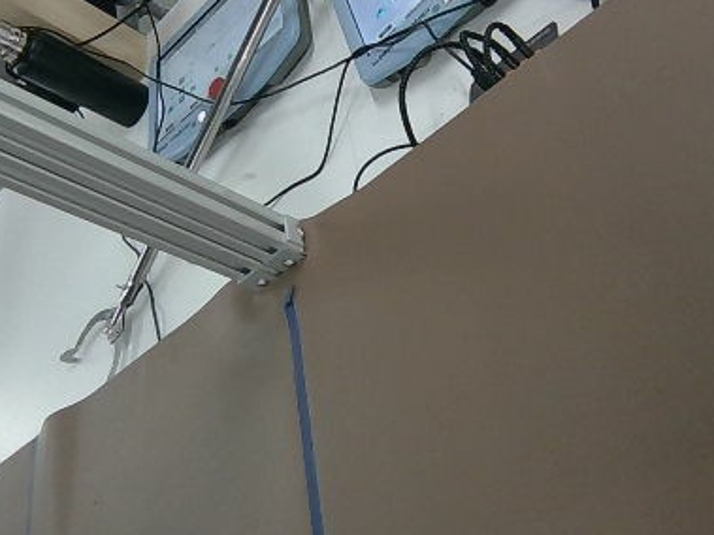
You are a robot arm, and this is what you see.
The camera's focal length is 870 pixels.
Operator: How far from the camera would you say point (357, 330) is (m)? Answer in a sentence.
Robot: The camera sees point (357, 330) at a depth of 0.626 meters.
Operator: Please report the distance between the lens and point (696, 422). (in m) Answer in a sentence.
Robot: Point (696, 422) lies at roughly 0.430 meters from the camera.
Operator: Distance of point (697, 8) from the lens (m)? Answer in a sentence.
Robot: The camera depth at point (697, 8) is 0.504 meters.
